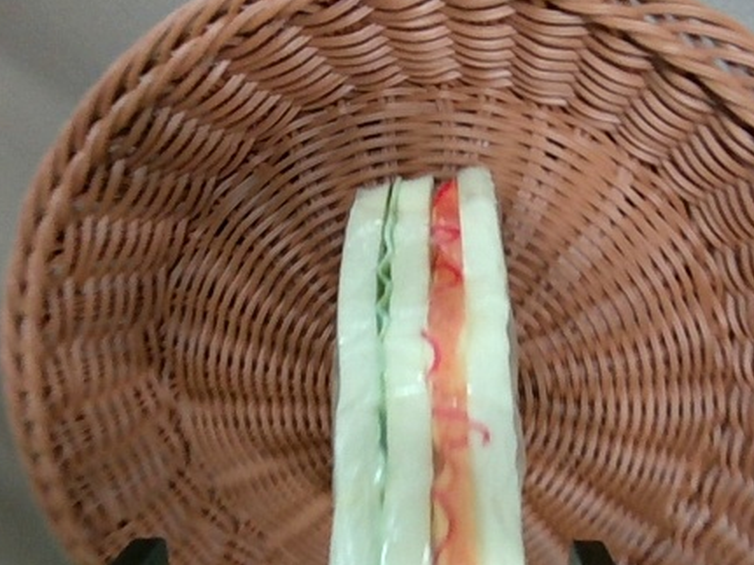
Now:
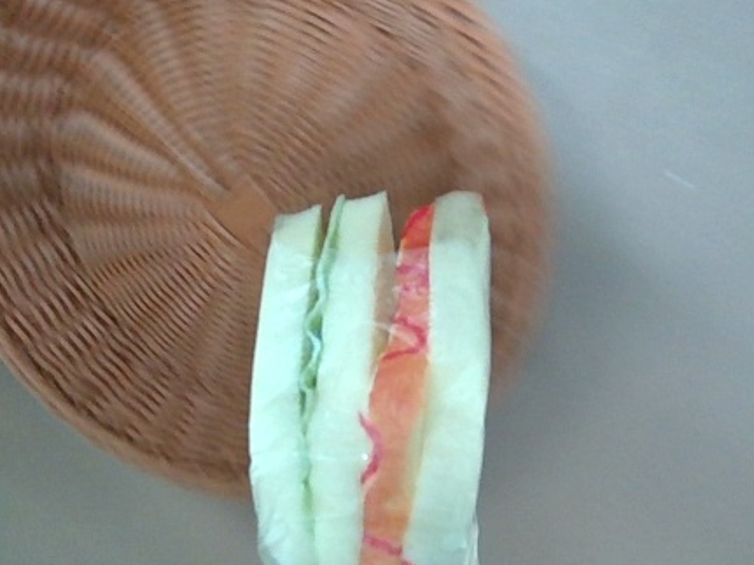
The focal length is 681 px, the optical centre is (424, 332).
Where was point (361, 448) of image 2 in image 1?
moved
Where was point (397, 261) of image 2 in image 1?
moved
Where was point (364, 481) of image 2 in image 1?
moved
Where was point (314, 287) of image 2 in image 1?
moved
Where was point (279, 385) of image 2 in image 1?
moved
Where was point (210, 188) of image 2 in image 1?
hidden
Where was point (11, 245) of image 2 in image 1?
[106, 435]
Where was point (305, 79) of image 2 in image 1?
[521, 219]
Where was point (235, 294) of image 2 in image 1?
hidden
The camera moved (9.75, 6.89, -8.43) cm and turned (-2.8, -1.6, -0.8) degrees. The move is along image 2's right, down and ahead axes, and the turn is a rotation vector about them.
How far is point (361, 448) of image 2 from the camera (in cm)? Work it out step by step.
Match in image 1: it moved, so can't triangulate
Depth: about 12.4 cm
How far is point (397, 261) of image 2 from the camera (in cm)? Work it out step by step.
Match in image 1: it moved, so can't triangulate
Depth: about 13.8 cm
